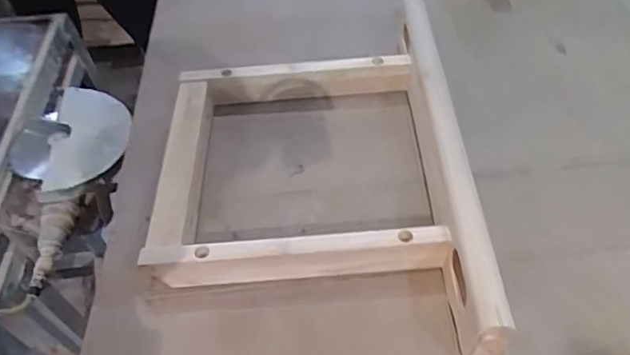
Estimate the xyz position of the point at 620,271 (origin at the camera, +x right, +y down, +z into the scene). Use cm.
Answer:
(30.6, 9.4, 51.4)

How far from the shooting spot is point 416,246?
49.5 cm

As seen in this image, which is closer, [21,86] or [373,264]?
[373,264]

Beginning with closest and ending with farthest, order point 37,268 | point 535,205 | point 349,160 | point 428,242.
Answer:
point 428,242
point 535,205
point 349,160
point 37,268

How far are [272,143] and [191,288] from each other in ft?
0.704

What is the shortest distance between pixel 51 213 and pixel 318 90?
2.337ft

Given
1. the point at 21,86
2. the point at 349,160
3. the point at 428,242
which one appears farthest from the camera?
the point at 21,86

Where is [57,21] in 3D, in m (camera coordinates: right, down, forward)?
(-0.789, -0.479, 1.720)

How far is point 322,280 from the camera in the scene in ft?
1.754

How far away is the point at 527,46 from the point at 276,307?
0.500 metres

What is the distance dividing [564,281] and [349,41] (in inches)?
22.09

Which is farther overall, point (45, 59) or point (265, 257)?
point (45, 59)

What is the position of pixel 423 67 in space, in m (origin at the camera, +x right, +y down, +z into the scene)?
(0.125, -0.127, 0.611)

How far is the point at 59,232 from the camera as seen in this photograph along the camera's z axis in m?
1.127

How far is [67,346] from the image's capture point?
4.508ft

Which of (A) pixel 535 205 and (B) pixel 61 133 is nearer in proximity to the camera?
(A) pixel 535 205

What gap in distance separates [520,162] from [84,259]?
4.712 ft

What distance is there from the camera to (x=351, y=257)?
1.673ft

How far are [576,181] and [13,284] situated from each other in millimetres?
1081

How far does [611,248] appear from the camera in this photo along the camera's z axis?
0.528m

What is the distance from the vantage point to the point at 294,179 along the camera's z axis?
24.81 inches

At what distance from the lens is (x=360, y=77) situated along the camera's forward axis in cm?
68.6

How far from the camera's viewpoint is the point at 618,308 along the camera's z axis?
494 millimetres
